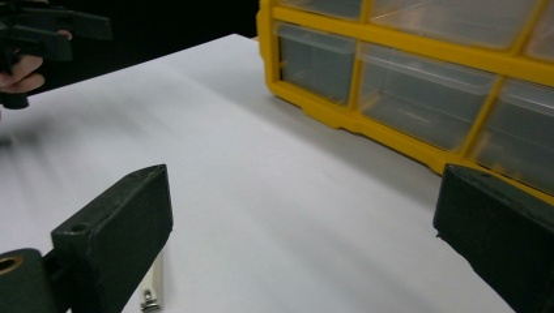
Determine whether pixel (352, 288) is positioned farther from the camera than pixel (390, 197).
No.
Determine whether pixel (98, 94) is positioned farther from the camera than pixel (230, 239).
Yes.
depth from camera for pixel (488, 97)
Roughly is fine. Tell me briefly.
Maybe 22cm.
